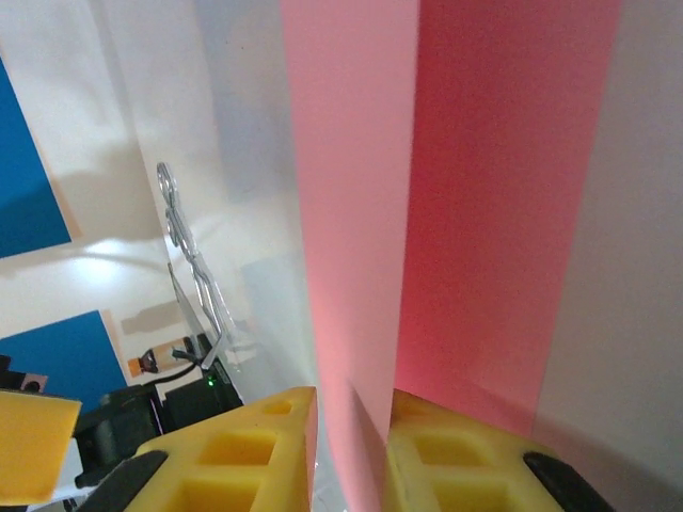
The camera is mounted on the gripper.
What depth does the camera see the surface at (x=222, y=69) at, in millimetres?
189 mm.
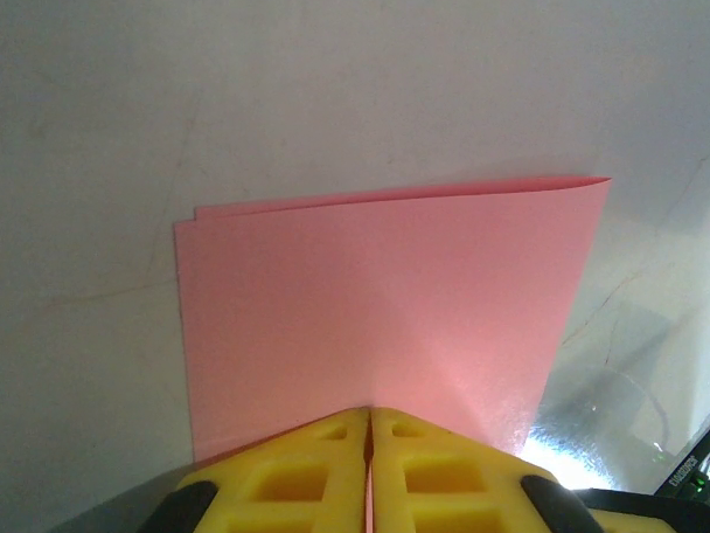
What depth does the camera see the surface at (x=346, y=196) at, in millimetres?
70 mm.
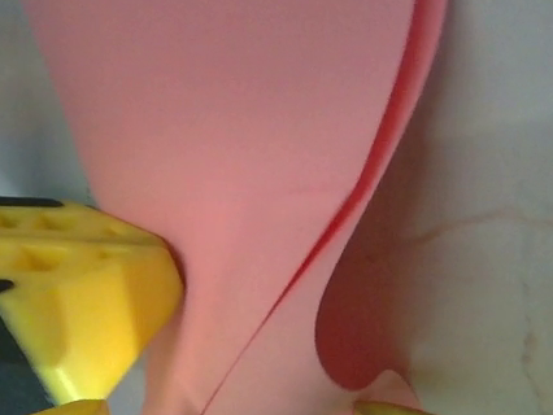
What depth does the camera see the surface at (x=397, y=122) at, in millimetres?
75 mm.
